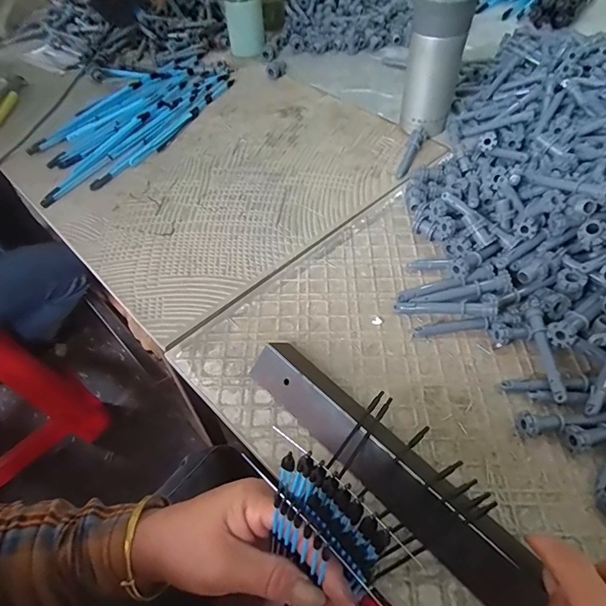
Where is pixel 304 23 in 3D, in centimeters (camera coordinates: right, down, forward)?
(0.3, -51.5, 82.5)

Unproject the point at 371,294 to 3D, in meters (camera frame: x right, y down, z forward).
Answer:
(0.071, -0.008, 0.456)

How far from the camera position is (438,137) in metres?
0.628

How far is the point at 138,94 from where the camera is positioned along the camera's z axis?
71.3 centimetres

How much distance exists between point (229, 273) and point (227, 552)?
301 mm

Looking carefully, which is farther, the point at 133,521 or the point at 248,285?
the point at 248,285

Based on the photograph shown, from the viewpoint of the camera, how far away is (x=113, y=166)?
610 millimetres

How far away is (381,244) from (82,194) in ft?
1.301

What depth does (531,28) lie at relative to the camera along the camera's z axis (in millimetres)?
785

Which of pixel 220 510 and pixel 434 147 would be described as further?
pixel 434 147

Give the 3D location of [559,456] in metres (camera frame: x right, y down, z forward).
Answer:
(0.201, 0.122, 0.343)

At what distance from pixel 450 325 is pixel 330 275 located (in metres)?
0.135

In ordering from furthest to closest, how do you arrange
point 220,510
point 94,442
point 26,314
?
point 94,442
point 26,314
point 220,510

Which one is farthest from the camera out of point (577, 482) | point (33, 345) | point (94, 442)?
point (94, 442)

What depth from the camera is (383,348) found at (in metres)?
0.414

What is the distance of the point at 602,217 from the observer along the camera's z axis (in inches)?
16.61

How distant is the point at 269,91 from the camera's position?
2.384ft

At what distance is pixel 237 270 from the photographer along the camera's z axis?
19.07 inches

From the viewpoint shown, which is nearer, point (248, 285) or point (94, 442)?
point (248, 285)

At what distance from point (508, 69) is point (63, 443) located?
4.126 ft

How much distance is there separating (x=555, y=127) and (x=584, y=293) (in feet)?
0.828

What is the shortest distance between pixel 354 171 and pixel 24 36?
734mm

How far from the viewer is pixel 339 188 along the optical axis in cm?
57.1
